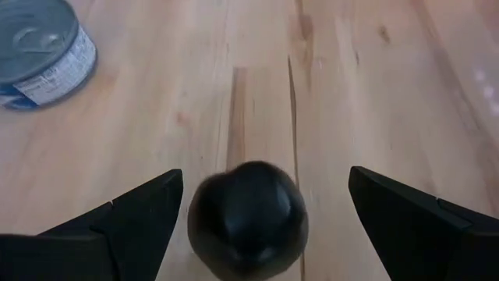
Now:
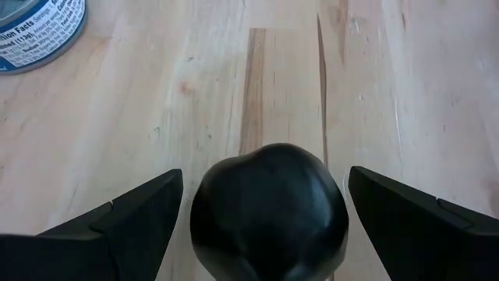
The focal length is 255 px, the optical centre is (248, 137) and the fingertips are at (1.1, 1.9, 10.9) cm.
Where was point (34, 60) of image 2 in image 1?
[53, 99]
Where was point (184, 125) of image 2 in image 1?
[180, 147]
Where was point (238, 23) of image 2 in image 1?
[224, 63]
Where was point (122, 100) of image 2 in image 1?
[127, 129]
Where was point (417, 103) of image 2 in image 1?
[368, 124]
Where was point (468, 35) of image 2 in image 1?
[409, 70]
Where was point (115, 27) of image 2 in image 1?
[120, 70]
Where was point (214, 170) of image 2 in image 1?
[205, 183]
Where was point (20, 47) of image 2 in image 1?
[44, 89]
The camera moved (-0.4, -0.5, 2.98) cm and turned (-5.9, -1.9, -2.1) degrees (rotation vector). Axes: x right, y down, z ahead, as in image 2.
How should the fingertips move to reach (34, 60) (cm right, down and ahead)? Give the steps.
In image 1: (53, 99)
Lens distortion: small
Corrected for the turn = (53, 99) rotated by (5.9, 1.9, 2.1) degrees = (64, 66)
Shift in x = 64 - 34 = 30 px
Pixels from centre = 64 - 248 = -184 px
Depth = (focal length * move right - pixels from centre * move ahead) / shift = (255 * (-0.4) - (-184) * 2.98) / 30 = (-102 - (-548.32)) / 30 = 446.32 / 30 = 14.9 cm
Right of the camera: about -12.7 cm
Down from the camera: about -4.6 cm
Offset = (right, down, depth) - fingertips = (-12.7, -4.6, 14.9) - (1.1, 1.9, 10.9) = (-13.8, -6.5, 4.0) cm
Between the fingers? no
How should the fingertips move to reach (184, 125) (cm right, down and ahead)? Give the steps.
In image 1: (180, 147)
Lens distortion: small
Corrected for the turn = (180, 147) rotated by (5.9, 1.9, 2.1) degrees = (189, 118)
Shift in y = 118 - 125 = -7 px, too small to triangulate
Depth by eye: about 13.7 cm
Right of the camera = (x - centre x) * depth / focal length = (184 - 248) * 13.7 / 255 = -3.4 cm
Down from the camera = (y - centre y) * depth / focal length = (125 - 137) * 13.7 / 255 = -0.6 cm
Offset = (right, down, depth) - fingertips = (-3.4, -0.6, 13.7) - (1.1, 1.9, 10.9) = (-4.5, -2.5, 2.8) cm
Between the fingers? no
